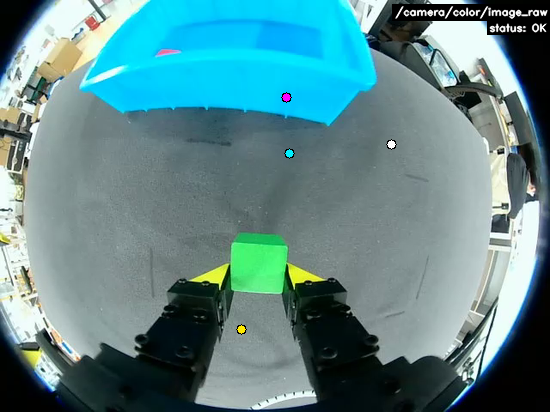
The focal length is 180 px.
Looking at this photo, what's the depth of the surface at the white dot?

139mm

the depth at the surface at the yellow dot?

131mm

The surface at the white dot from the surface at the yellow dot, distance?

222mm

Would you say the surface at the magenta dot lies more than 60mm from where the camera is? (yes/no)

yes

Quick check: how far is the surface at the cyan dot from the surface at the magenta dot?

44mm

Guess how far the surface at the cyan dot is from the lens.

137mm

